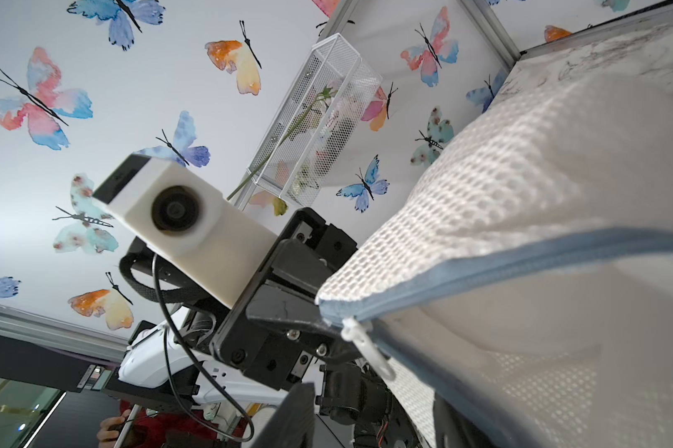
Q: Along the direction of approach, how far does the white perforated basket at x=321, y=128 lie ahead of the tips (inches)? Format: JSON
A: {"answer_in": 17.3}
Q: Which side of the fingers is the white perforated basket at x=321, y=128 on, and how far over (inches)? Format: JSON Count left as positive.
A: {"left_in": 3.2}
